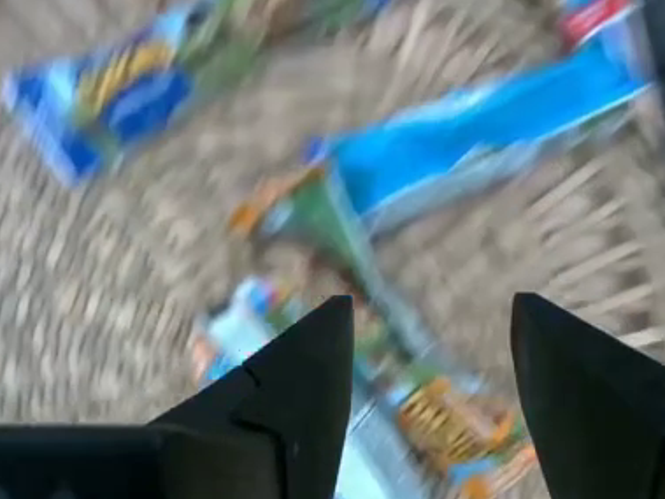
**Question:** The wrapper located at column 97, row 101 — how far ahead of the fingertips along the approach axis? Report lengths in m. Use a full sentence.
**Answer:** For the fingertips to be even with the wrapper located at column 97, row 101, the arm must advance 0.112 meters.

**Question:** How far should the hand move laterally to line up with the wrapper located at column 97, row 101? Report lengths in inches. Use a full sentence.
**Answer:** For the fingers to line up with the wrapper located at column 97, row 101, the hand should shift 4.6 inches left.

